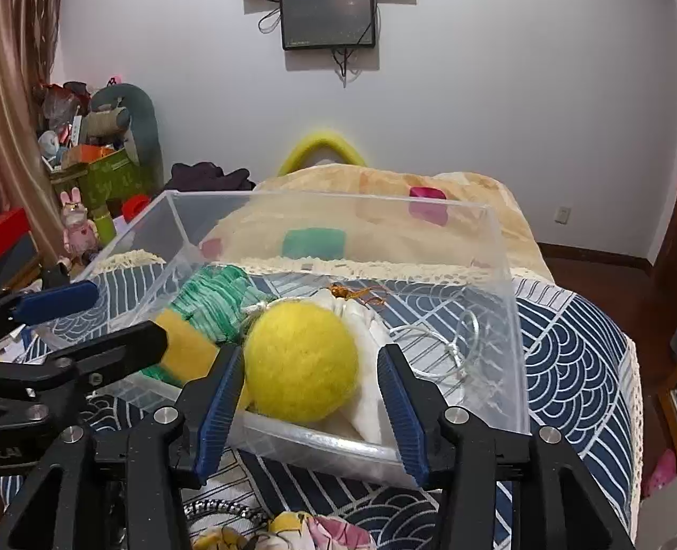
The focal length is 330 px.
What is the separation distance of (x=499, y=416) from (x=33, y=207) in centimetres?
196.4

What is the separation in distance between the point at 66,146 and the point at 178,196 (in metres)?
1.737

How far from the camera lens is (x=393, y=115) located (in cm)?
135.4

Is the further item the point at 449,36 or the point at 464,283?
the point at 449,36

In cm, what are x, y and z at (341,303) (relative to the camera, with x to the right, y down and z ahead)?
(0.2, 1.6, 18.1)

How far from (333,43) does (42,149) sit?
5.323 ft

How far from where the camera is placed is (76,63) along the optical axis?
120.5 centimetres

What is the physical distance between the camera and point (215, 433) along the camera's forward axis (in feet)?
0.244

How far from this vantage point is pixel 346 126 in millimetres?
1415

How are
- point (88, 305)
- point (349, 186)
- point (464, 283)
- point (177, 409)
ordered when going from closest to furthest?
point (177, 409)
point (88, 305)
point (464, 283)
point (349, 186)

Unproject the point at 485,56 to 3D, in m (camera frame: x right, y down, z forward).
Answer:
(0.673, -0.955, 1.112)

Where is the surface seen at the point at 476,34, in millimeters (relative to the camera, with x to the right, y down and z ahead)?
(631, -1037, 1062)

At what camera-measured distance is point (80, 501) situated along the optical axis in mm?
40

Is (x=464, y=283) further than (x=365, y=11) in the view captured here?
No

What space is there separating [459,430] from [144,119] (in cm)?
182.3

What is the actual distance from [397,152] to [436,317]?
4.545ft

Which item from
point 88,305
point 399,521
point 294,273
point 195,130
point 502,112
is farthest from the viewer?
point 195,130

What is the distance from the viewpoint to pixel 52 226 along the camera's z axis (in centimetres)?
123.0

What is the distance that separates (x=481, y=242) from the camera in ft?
0.664

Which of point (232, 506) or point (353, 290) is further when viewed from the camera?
point (353, 290)

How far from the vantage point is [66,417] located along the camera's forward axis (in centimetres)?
6.4

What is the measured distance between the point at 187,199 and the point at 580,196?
1883 millimetres

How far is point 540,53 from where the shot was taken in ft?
3.403
